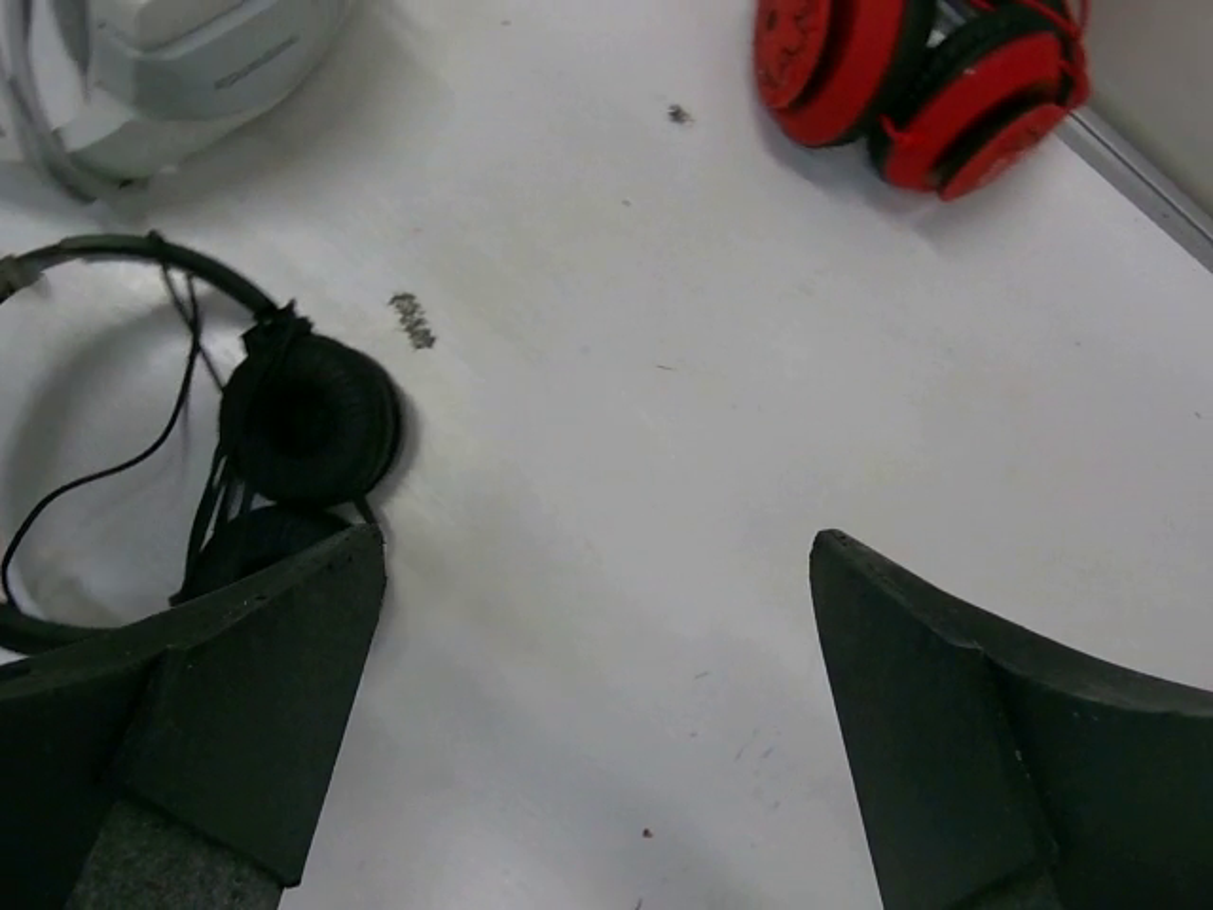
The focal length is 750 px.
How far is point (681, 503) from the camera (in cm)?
34.5
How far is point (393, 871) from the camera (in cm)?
30.3
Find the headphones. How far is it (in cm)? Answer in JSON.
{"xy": [848, 71], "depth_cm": 31.4}
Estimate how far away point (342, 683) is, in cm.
12.8
